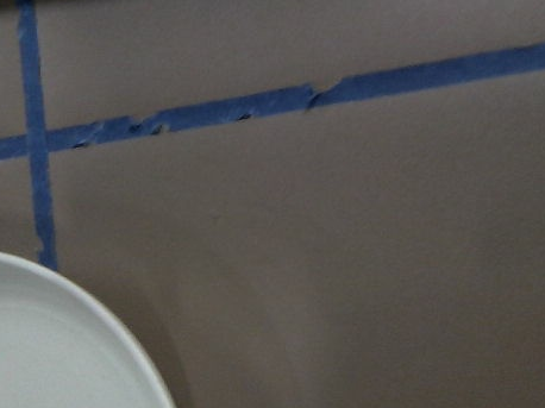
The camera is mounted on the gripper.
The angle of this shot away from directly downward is 15°.
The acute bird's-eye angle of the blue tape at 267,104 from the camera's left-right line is 8°.
